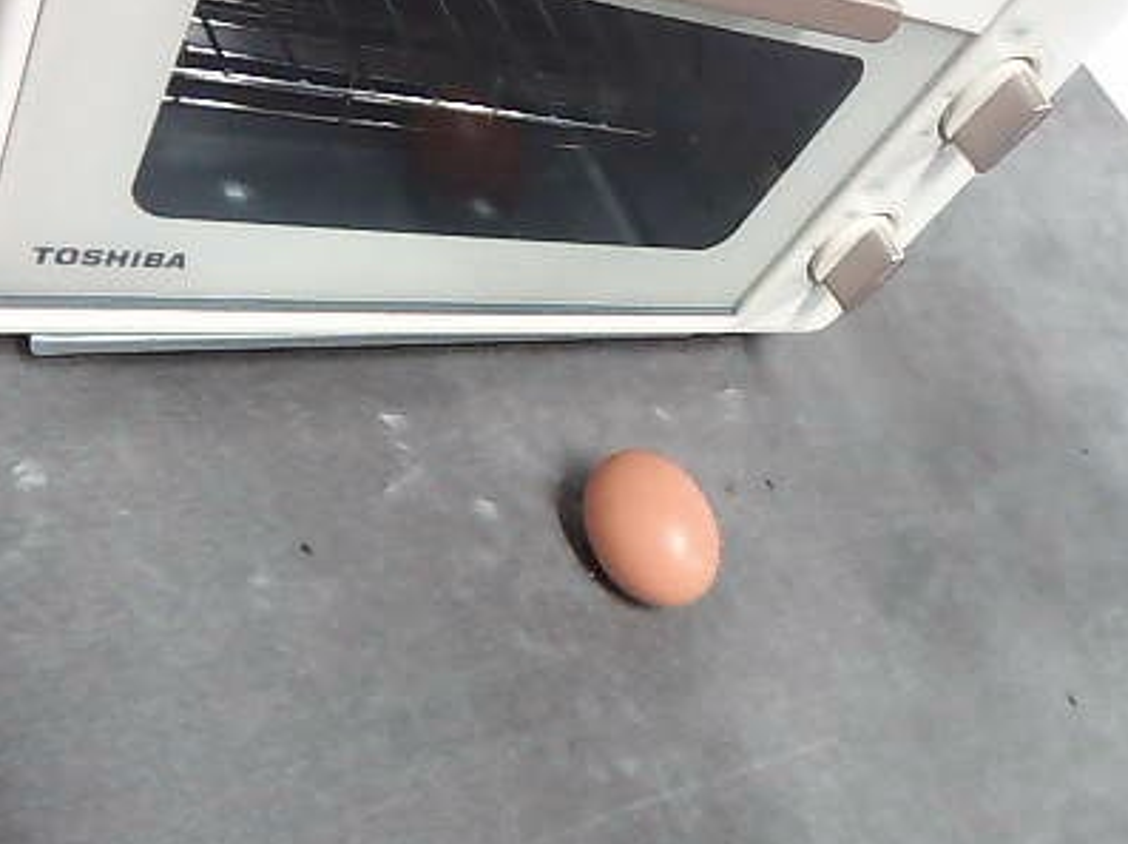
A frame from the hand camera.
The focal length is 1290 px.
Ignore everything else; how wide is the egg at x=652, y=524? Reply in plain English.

About 1.8 inches across.

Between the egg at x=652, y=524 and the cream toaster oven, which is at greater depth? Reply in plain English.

the egg

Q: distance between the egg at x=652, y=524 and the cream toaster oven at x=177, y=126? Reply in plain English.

Somewhere around 7.7 inches.

